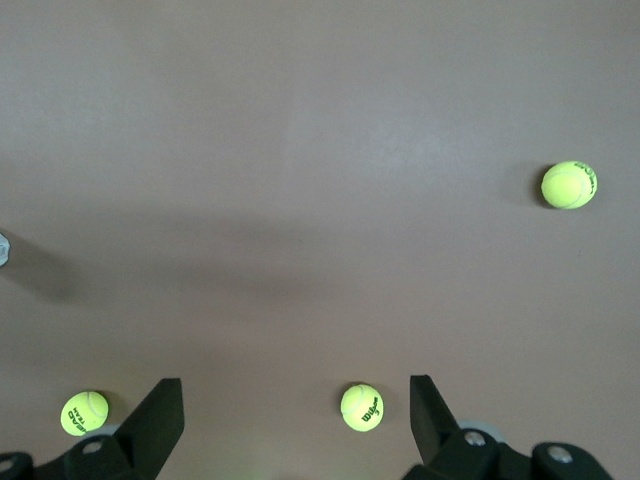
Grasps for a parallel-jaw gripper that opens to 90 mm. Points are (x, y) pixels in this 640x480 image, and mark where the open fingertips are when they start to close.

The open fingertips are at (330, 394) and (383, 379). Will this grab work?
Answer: No

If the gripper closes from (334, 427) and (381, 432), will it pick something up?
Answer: No

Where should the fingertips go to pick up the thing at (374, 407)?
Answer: [[335, 406], [387, 403]]

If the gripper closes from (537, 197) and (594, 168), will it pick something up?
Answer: Yes

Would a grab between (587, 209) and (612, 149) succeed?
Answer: No

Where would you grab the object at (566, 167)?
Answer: [[561, 214], [569, 155]]

